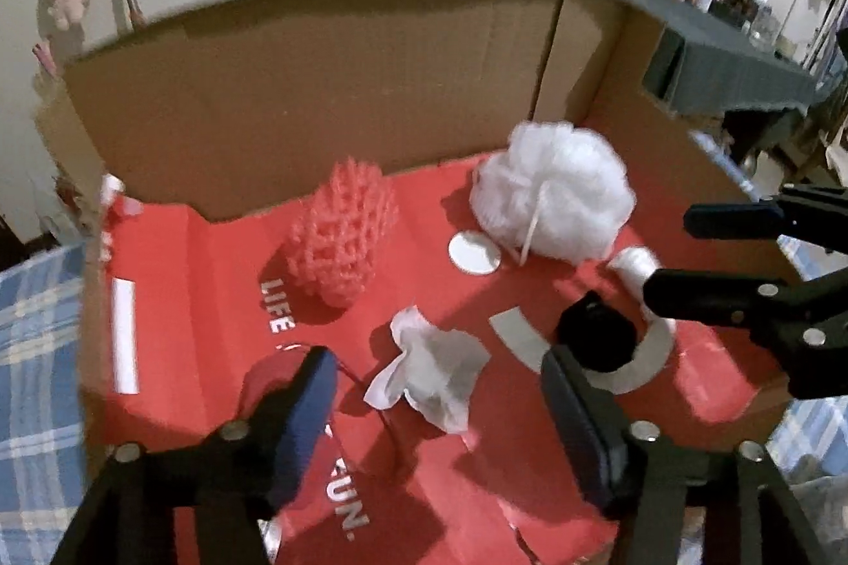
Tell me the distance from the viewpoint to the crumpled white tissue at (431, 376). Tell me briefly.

About 171 millimetres from the camera.

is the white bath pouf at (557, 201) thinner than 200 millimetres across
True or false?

true

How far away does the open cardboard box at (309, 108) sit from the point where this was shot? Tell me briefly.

Looks like 200 millimetres.

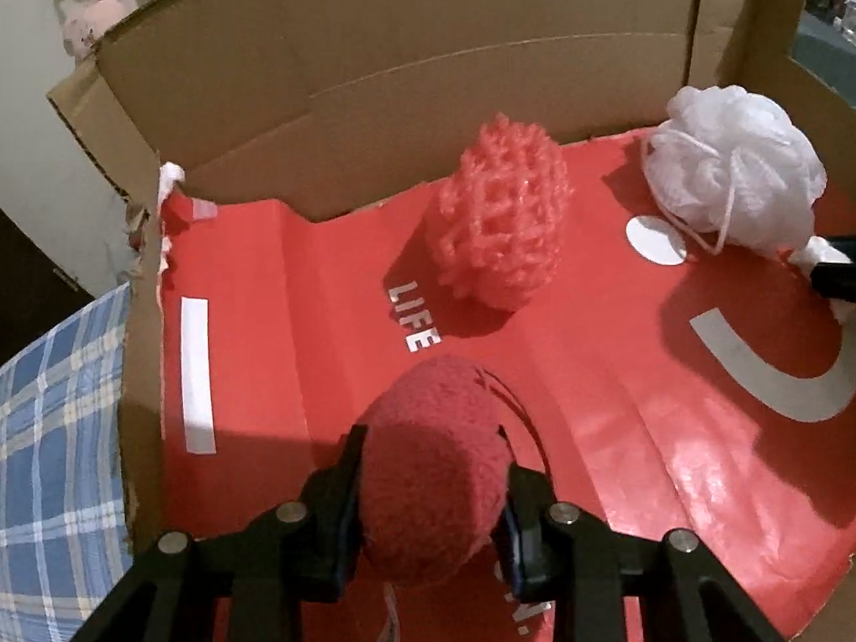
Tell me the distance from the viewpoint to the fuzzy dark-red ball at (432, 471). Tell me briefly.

About 78 millimetres from the camera.

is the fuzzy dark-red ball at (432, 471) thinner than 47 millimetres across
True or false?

true

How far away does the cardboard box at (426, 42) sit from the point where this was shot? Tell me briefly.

Looks like 134 millimetres.

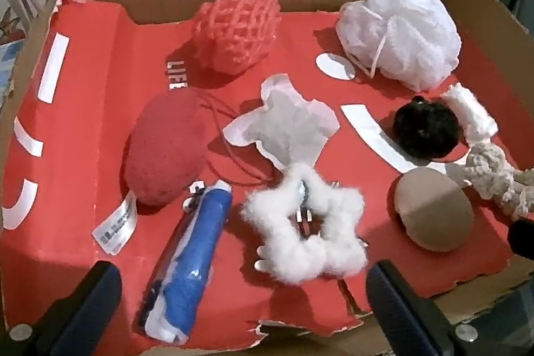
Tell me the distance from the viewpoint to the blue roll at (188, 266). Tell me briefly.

About 133 millimetres from the camera.

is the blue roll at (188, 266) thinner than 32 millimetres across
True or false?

true

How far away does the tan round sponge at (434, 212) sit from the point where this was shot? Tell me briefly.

Looks like 167 millimetres.

